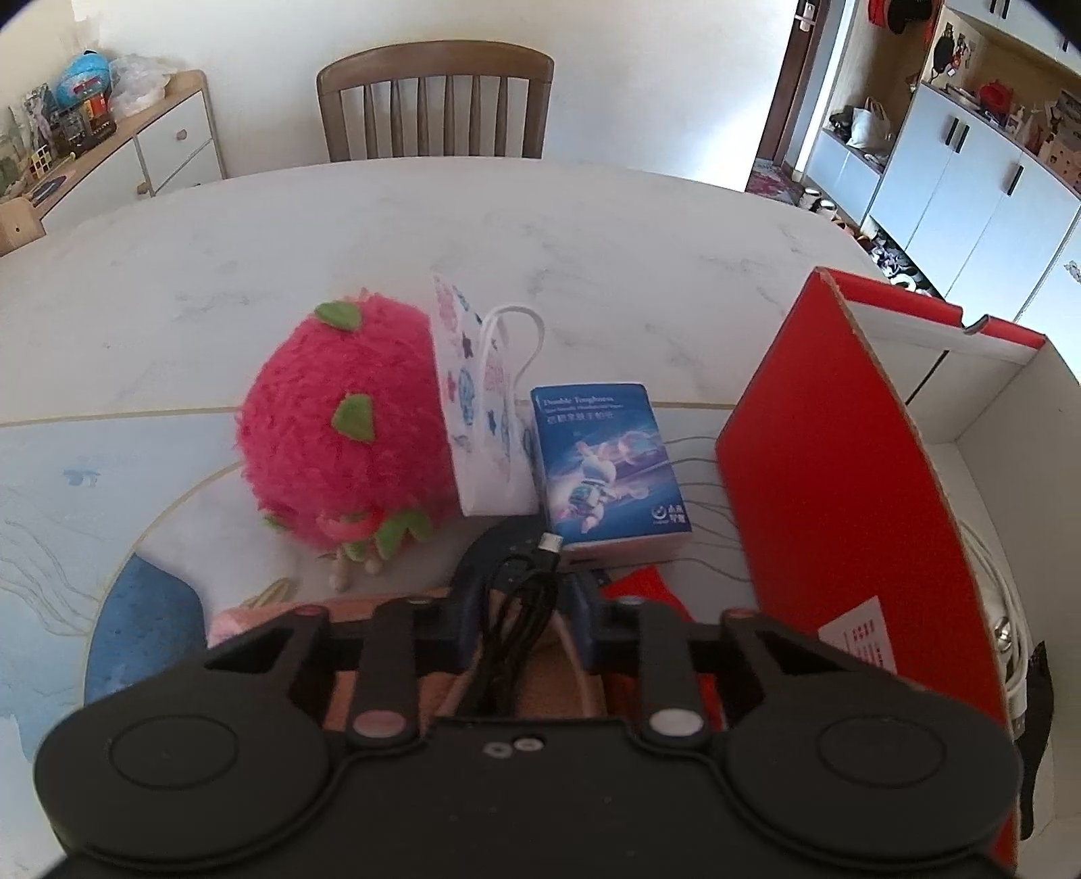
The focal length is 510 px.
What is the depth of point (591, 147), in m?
0.97
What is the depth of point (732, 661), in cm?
8.0
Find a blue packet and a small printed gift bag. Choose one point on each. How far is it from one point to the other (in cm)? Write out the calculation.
Blue packet: at (609, 467), depth ≈ 18.7 cm
Small printed gift bag: at (484, 420), depth ≈ 15.3 cm
Offset across the image ≈ 4.6 cm
Depth offset = 18.7 − 15.3 = 3.4 cm
Straight-line distance = √(offset across the image² + depth offset²) = √(4.6² + 3.4²) = 5.7 cm
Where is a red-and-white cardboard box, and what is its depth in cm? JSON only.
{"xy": [845, 487], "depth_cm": 12.9}
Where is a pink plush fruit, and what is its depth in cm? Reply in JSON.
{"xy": [338, 433], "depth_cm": 14.1}
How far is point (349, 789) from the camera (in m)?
0.05
